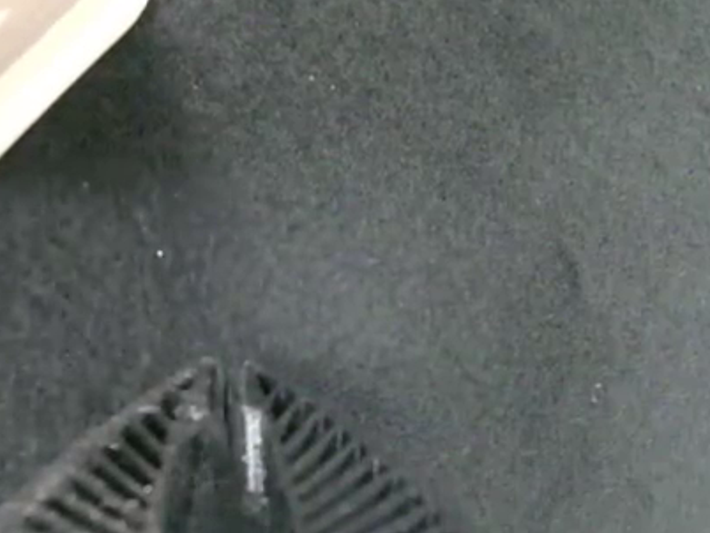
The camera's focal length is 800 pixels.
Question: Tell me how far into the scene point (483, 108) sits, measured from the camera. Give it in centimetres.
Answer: 17.2 centimetres.

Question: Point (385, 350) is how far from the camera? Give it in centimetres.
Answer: 15.6 centimetres.

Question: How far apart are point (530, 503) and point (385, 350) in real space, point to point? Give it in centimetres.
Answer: 4.4 centimetres.

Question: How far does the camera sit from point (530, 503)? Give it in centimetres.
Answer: 16.5 centimetres.

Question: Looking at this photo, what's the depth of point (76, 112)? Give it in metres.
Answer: 0.138 metres.

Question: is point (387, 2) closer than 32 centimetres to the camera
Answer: Yes.

